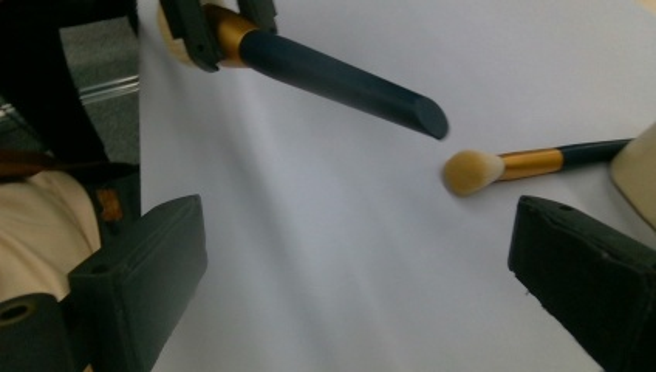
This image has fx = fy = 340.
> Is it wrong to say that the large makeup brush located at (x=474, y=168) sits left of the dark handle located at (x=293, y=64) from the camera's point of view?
yes
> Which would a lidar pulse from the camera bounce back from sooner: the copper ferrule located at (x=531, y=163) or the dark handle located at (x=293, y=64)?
the dark handle
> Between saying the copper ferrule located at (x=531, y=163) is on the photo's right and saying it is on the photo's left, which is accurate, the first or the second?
the first
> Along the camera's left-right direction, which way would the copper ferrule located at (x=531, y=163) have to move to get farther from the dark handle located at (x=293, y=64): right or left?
right
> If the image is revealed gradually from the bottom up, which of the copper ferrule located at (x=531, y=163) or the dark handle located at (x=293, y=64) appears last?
the dark handle
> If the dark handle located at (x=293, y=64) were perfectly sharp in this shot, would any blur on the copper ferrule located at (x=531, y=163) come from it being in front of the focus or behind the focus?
behind the focus
